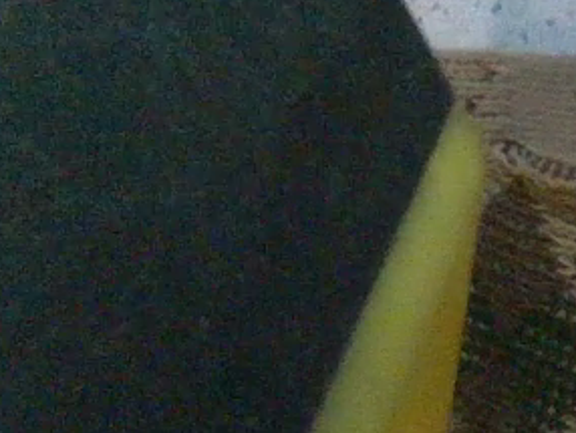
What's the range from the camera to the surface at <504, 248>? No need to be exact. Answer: about 95 millimeters
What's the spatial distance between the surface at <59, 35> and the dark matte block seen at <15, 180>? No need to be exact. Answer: about 7 millimeters
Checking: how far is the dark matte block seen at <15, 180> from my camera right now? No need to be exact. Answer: about 34 millimeters
